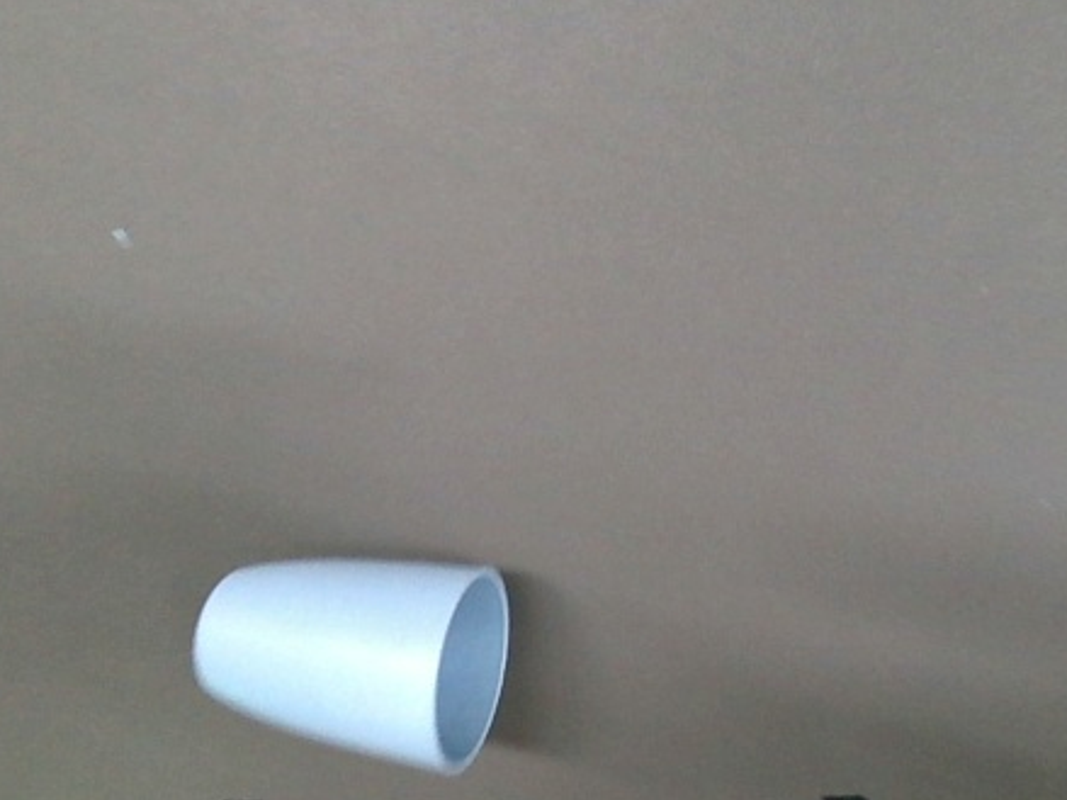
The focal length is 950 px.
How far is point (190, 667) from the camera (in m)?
0.43
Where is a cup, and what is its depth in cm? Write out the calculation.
Position in the image: (353, 652)
Edges: (203, 609), (501, 678)
Size in pixels = √((501 − 203)² + (678 − 609)²) = 306 px
True size ≈ 11.9 cm
Distance = focal length × true size ÷ size in pixels = 950 × 11.9 ÷ 306 = 36.9 cm
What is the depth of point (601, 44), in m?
0.33
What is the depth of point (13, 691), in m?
0.45
